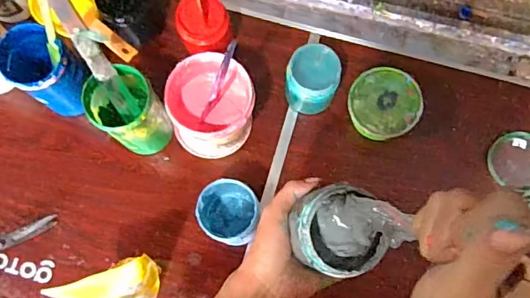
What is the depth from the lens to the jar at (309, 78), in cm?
78.2
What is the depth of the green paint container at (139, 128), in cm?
75.8
